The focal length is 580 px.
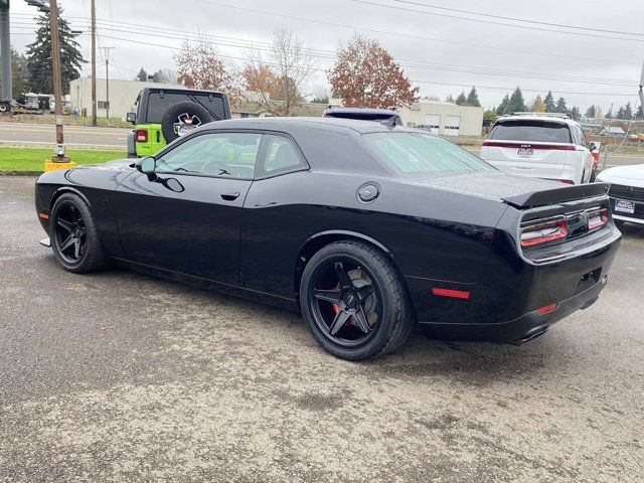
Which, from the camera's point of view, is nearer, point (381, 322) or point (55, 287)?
point (381, 322)

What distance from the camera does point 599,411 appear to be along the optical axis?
3123 millimetres

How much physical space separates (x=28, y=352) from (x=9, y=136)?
22636 mm

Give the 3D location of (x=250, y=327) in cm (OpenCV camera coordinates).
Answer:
(-51, 61, 416)

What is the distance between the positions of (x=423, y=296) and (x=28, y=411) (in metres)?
2.12

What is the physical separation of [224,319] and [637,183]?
6252mm

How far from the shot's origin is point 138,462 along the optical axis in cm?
247

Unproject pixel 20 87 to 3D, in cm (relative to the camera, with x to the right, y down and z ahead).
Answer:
(-3852, -1974, 7456)

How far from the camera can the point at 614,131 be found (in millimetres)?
60406

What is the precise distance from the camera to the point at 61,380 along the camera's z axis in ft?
10.4

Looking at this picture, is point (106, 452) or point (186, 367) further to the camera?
point (186, 367)

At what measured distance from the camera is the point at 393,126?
4.45 metres

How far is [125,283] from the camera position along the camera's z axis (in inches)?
200

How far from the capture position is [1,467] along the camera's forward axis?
7.82ft

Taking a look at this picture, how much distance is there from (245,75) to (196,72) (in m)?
3.60

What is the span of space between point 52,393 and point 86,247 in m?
2.30

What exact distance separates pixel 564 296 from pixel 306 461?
1816 millimetres

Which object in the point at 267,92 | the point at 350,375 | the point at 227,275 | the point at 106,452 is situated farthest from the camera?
the point at 267,92

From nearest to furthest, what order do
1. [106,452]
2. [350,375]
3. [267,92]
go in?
[106,452], [350,375], [267,92]

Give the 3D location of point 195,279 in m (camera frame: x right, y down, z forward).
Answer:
(-0.96, 0.29, 4.42)

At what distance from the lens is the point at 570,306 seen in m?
3.46

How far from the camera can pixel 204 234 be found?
4.25m

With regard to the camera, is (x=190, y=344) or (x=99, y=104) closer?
(x=190, y=344)
